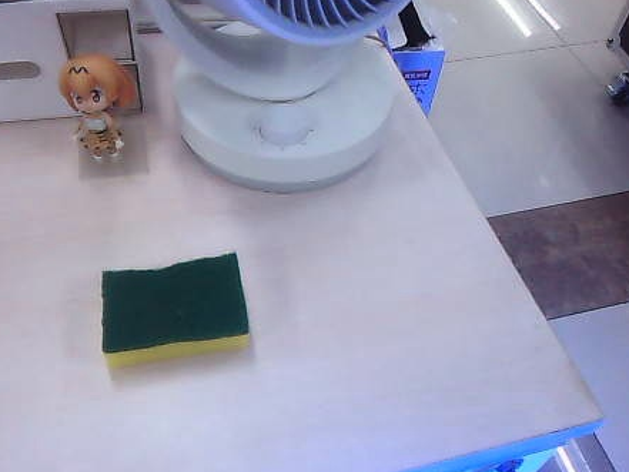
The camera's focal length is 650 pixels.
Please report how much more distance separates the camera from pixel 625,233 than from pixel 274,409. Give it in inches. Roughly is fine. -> 46
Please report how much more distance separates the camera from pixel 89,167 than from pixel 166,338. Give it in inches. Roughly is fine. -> 6
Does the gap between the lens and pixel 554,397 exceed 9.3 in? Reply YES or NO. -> YES
